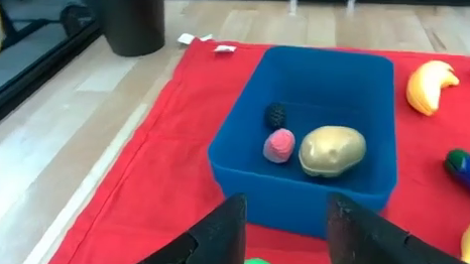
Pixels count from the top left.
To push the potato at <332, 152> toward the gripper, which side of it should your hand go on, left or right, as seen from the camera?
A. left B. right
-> B. right
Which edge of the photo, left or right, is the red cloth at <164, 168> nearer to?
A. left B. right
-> A. left
